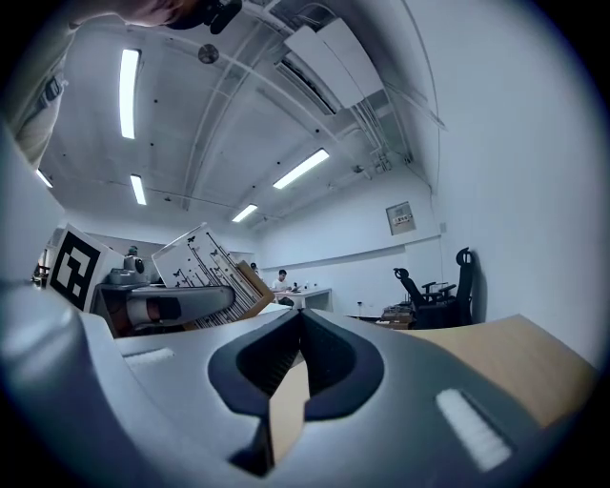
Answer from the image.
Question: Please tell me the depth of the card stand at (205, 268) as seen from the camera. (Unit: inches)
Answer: 6.0 in

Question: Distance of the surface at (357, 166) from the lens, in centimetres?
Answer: 230.1 cm

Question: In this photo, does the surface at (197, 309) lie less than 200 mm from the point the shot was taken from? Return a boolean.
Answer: true

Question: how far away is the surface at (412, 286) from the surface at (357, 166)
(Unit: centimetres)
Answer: 208.5 cm

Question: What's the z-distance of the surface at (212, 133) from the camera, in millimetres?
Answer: 1763 mm

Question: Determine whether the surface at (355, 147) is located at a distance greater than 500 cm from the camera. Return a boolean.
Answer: false

